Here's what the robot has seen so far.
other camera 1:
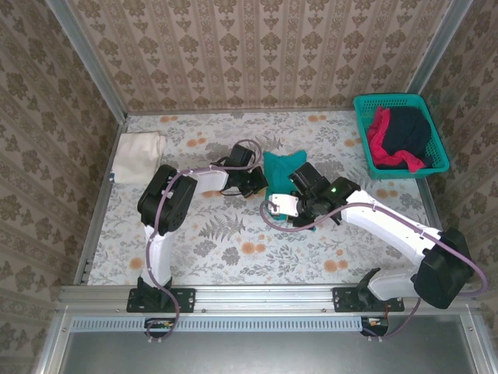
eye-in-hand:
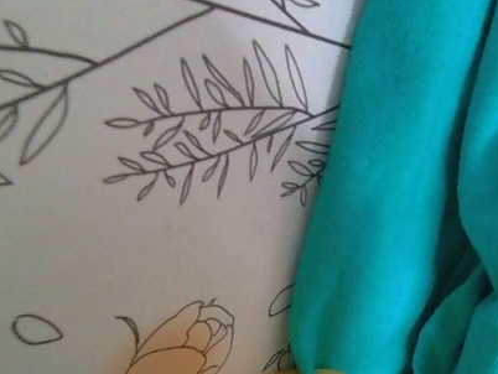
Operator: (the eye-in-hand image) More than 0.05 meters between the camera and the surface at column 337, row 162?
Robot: Yes.
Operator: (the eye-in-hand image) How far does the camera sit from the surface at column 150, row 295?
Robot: 0.067 meters.
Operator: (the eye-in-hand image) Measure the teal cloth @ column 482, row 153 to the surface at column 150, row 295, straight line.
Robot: 0.065 meters.
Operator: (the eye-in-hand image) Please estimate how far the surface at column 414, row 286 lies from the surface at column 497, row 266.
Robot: 0.017 meters.
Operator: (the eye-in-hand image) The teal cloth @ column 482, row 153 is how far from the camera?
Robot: 0.088 meters.
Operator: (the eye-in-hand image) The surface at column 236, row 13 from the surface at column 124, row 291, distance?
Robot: 0.039 meters.
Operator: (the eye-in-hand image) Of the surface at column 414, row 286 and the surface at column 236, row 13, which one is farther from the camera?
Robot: The surface at column 414, row 286.
